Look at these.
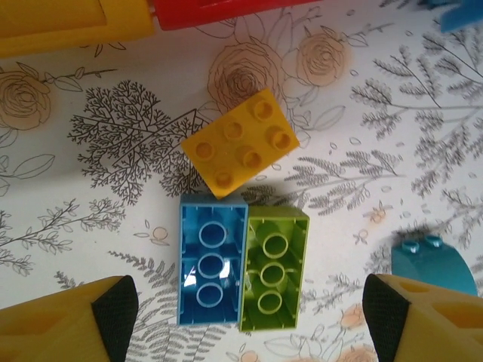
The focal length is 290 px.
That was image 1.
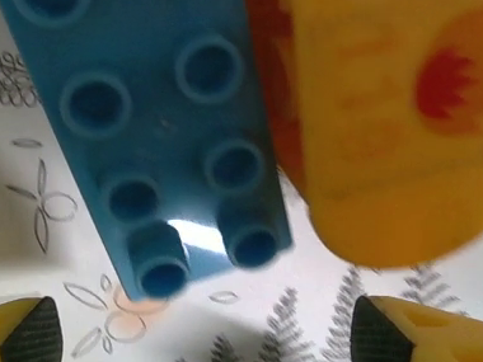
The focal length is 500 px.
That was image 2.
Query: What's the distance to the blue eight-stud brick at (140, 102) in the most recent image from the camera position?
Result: 6.7 cm
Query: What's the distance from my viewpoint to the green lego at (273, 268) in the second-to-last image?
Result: 15.4 cm
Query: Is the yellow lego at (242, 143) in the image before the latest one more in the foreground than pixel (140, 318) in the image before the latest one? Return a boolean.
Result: true
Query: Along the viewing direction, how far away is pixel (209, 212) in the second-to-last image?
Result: 14.0 cm
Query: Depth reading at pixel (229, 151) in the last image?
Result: 7.5 cm
